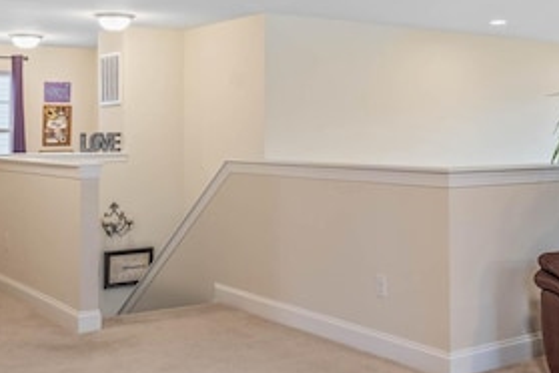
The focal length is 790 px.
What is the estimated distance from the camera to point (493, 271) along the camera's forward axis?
13.8 feet

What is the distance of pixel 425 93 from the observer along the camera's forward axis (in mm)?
7472

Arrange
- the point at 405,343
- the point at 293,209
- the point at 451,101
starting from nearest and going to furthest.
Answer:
the point at 405,343
the point at 293,209
the point at 451,101

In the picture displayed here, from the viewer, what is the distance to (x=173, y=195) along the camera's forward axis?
7.65 m

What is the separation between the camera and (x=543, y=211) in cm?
442

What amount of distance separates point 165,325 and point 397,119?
10.2 ft

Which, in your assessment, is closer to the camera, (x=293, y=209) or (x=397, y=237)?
(x=397, y=237)

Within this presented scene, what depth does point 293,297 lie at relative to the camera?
5.28 meters

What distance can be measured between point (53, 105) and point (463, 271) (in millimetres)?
7083

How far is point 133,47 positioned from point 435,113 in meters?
2.93

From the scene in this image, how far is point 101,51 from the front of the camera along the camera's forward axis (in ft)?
25.5

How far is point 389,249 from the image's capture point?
4.46 meters

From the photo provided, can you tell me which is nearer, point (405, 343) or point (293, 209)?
point (405, 343)

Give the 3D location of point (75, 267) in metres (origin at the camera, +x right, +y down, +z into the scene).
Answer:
(-1.33, 0.53, 5.29)

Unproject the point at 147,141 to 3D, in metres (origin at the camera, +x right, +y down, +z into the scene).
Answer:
(-1.22, -0.42, 7.49)

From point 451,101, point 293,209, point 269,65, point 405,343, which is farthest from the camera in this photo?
point 451,101

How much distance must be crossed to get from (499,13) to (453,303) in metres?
3.44

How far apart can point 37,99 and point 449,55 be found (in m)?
5.10

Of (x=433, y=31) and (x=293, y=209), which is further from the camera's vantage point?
(x=433, y=31)

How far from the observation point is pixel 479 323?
13.6ft

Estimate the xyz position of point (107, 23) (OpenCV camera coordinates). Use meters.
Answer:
(-1.43, -1.37, 6.76)

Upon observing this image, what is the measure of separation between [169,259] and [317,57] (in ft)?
6.98

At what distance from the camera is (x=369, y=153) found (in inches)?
277
